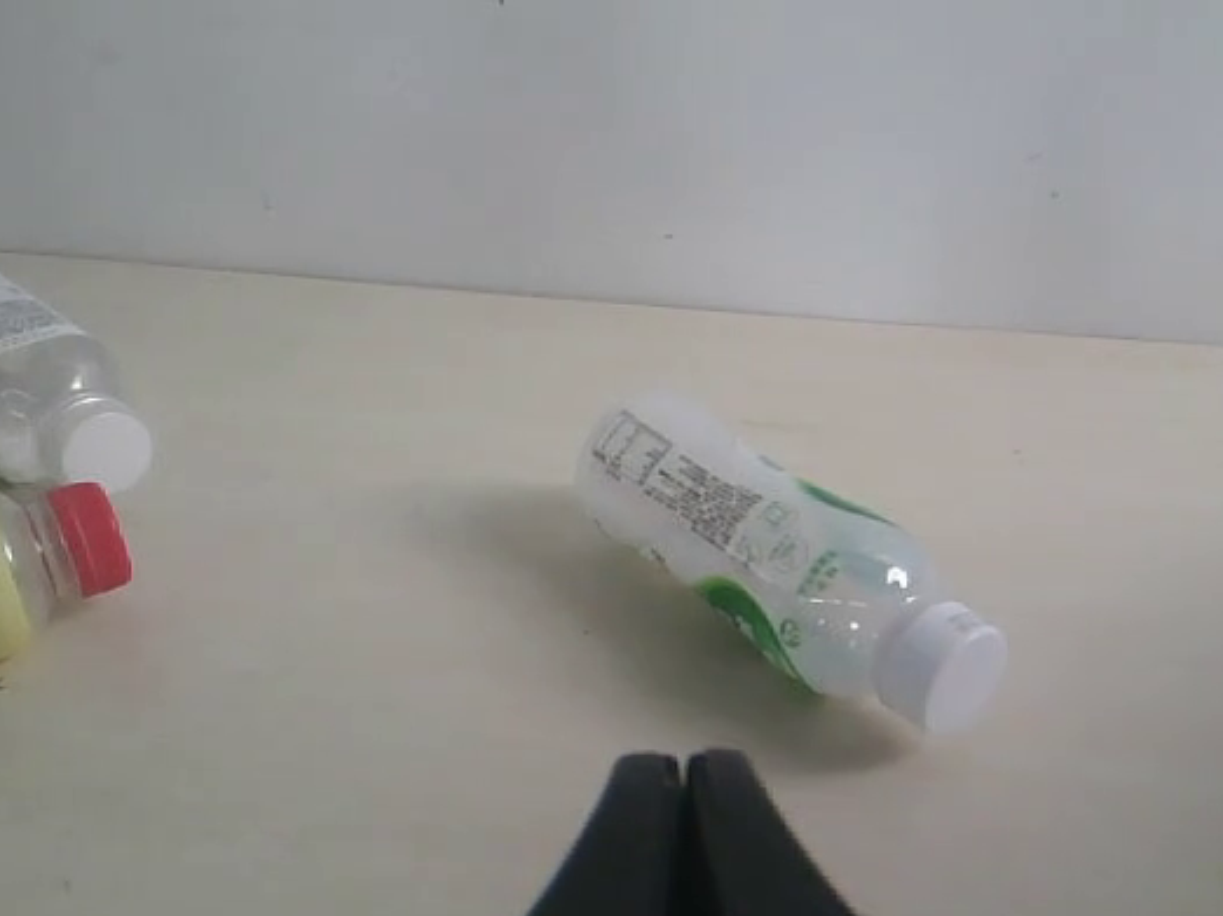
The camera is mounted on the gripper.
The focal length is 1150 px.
the bottle near column 821, row 579 distance to camera:
35.6 centimeters
breadth of the bottle near column 821, row 579:
5.6 centimeters
the bottle near column 821, row 579 max extent:
16.9 centimeters
